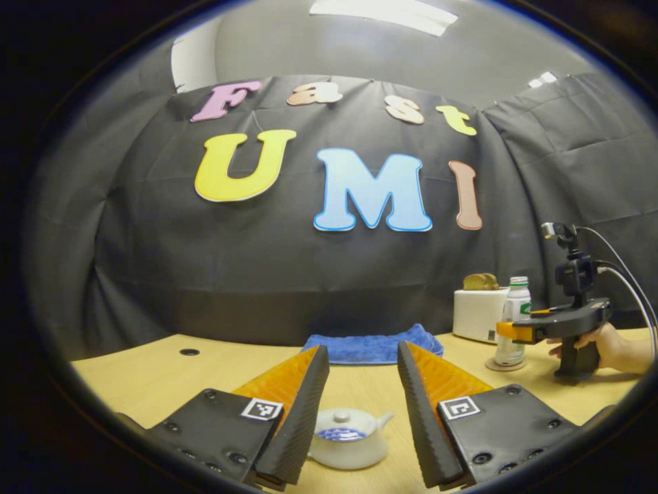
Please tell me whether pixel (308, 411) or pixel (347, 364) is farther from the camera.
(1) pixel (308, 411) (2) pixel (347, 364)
(2) pixel (347, 364)
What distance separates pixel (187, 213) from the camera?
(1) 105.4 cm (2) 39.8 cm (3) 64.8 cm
(3) 64.8 cm
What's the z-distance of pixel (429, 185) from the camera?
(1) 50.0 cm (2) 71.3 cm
(2) 71.3 cm
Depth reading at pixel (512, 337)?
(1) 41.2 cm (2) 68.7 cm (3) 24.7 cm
(3) 24.7 cm
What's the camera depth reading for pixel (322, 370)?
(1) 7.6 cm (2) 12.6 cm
(2) 12.6 cm
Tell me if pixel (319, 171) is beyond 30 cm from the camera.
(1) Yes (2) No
(1) Yes
